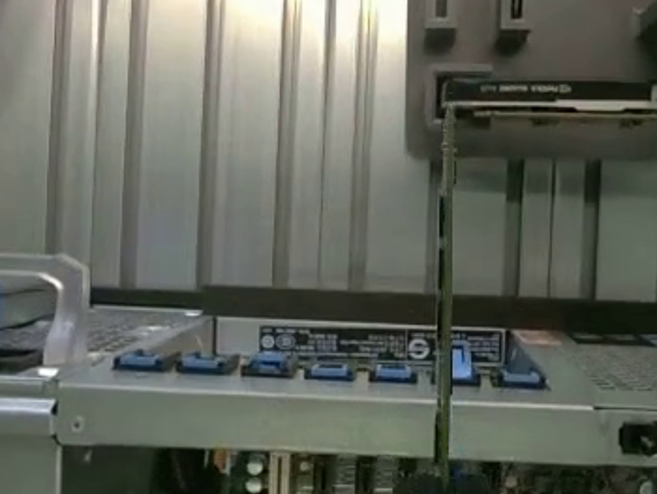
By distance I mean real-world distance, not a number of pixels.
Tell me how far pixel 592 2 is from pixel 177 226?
0.791 feet

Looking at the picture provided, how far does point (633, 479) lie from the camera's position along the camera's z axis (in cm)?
35.2

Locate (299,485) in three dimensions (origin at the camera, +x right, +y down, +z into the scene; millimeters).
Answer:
(-14, 116, 368)

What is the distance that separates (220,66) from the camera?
0.387 m

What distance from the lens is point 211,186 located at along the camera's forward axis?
1.280ft

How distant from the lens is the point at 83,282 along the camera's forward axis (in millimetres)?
261

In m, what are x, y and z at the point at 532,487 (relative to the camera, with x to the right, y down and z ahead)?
(0.099, 0.117, 0.354)

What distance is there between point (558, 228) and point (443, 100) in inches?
4.40

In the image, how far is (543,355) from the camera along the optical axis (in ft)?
0.947

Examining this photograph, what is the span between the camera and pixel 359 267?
0.383 metres

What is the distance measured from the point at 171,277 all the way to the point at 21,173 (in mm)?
95

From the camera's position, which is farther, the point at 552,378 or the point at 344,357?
the point at 344,357

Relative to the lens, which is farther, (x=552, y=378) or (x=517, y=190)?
(x=517, y=190)

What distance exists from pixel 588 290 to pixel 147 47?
261mm

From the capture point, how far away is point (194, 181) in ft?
1.283

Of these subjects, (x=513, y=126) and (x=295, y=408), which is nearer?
(x=295, y=408)

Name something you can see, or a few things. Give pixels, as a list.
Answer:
- ram [445,329]

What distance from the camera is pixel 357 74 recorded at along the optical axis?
380 mm
